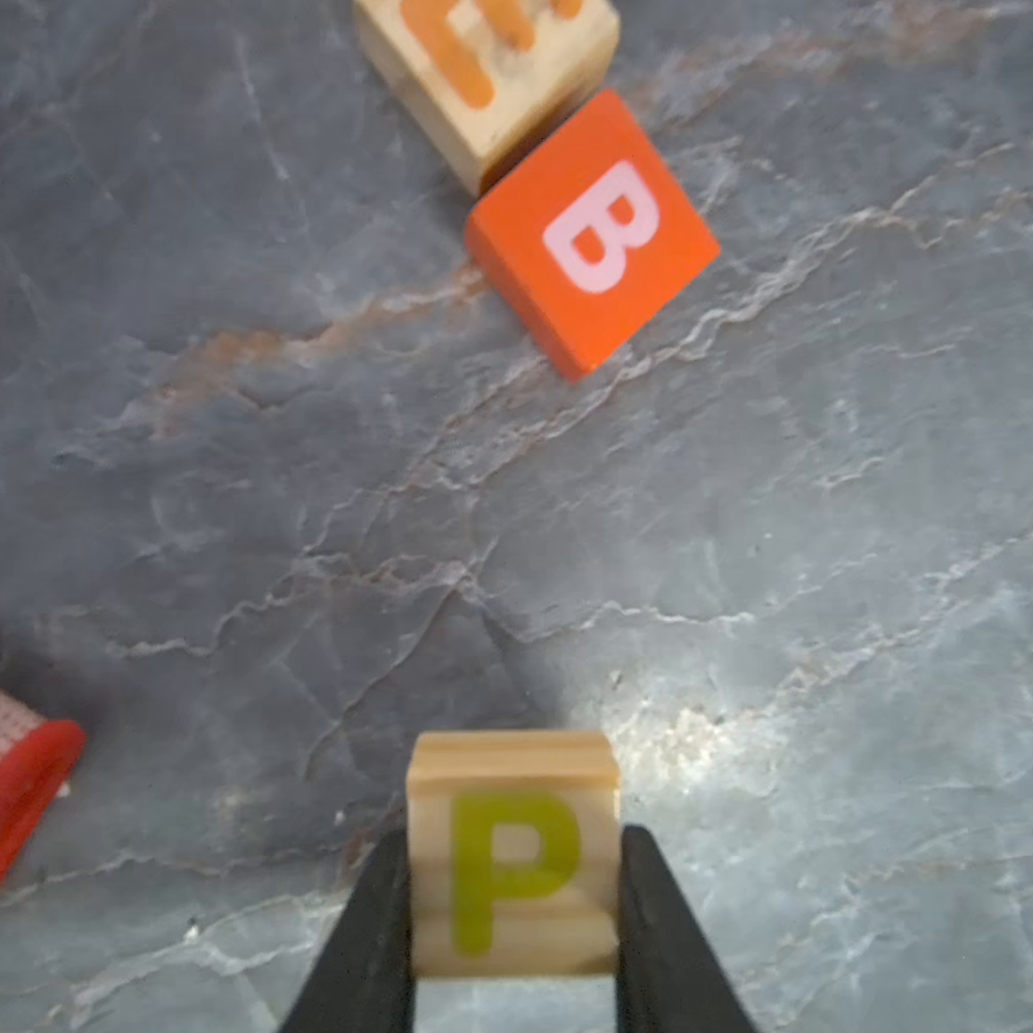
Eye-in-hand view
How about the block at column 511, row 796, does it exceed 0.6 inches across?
Yes.
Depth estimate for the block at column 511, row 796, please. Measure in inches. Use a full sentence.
The depth at the block at column 511, row 796 is 3.2 inches.
